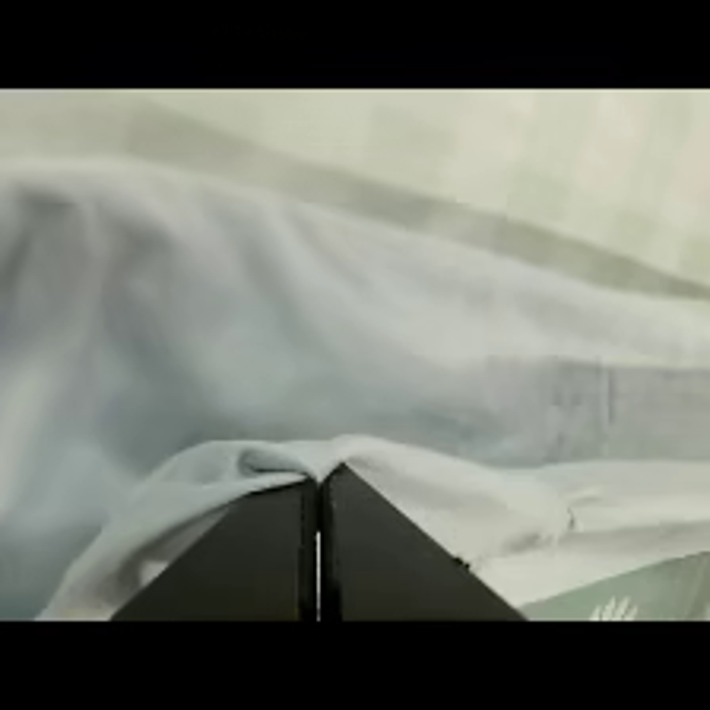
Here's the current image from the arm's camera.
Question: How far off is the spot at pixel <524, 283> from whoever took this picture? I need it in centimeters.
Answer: 31.7 cm

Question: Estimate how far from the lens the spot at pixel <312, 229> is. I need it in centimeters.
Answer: 24.2 cm

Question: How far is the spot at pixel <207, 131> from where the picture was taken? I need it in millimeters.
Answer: 209 mm

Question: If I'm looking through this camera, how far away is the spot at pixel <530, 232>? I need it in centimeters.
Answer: 31.3 cm

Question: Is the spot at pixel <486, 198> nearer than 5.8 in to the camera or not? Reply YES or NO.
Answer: NO

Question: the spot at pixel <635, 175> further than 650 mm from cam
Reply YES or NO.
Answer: NO

